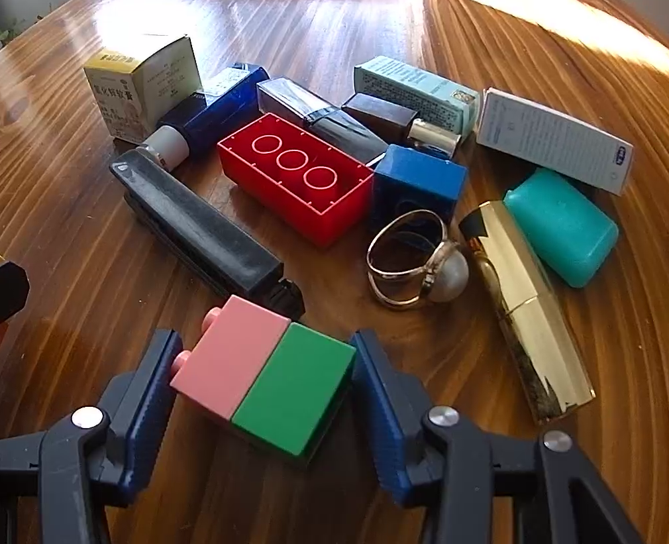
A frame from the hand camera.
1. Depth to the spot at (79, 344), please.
I'd say 13.2 cm.
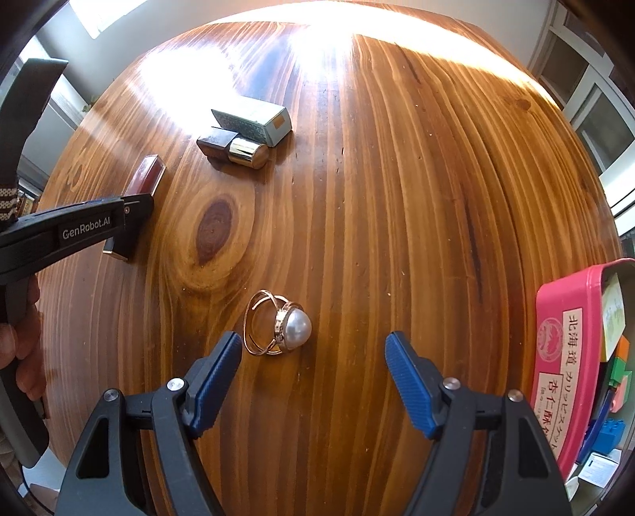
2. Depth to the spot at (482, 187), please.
I'd say 13.7 cm.
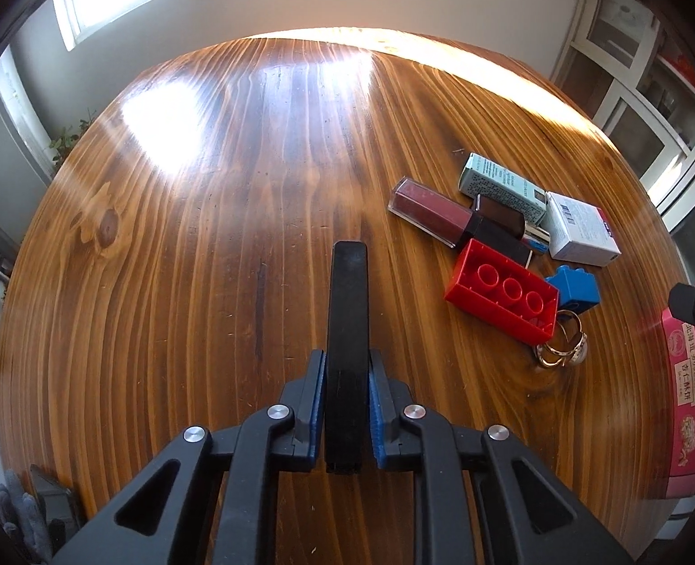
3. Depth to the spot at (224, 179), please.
I'd say 17.9 cm.
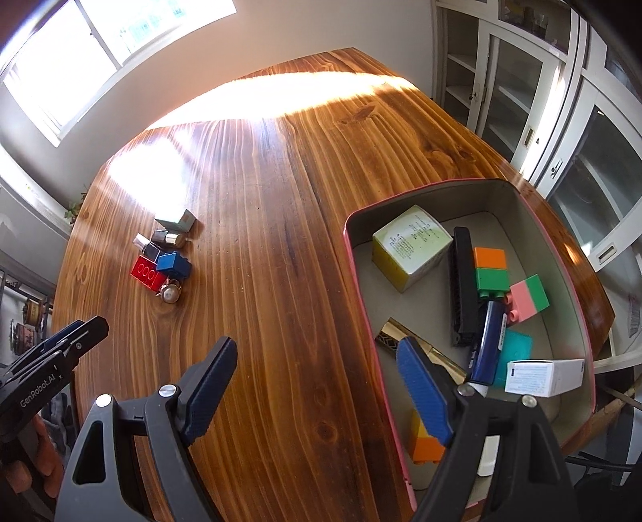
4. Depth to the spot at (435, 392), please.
I'd say 7.1 cm.
